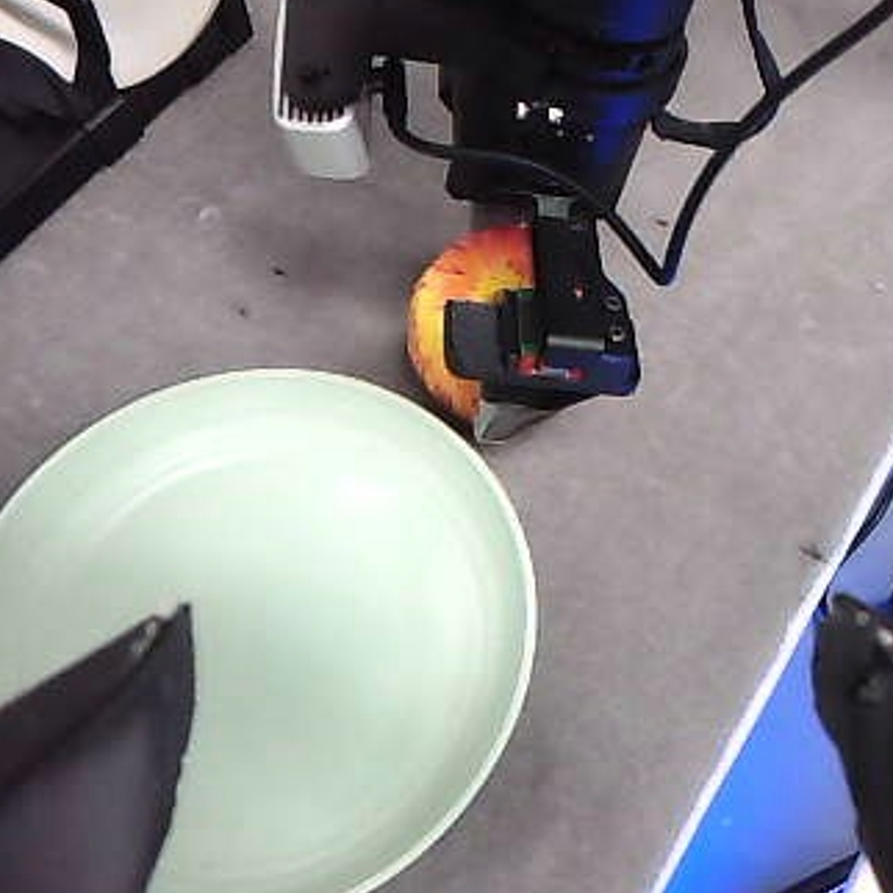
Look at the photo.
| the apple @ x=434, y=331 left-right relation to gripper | Left. |
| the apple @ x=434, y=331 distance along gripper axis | 316 mm. |
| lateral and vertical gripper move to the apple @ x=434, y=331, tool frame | Left 27 mm and down 68 mm. |
